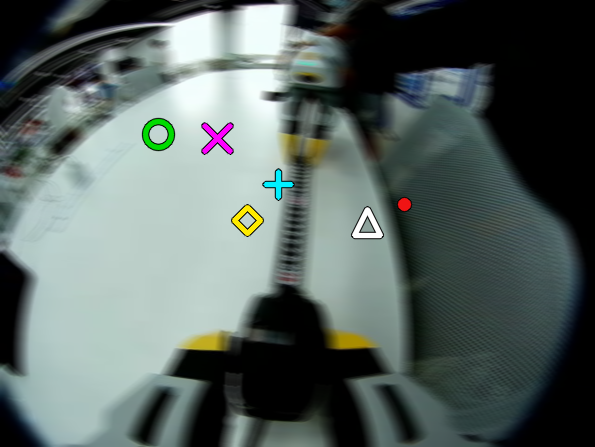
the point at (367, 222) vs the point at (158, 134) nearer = The point at (367, 222).
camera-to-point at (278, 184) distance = 10.7 in.
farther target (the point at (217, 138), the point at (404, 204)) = The point at (217, 138).
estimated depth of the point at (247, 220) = 9.0 in.
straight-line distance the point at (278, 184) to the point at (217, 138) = 7.7 in.
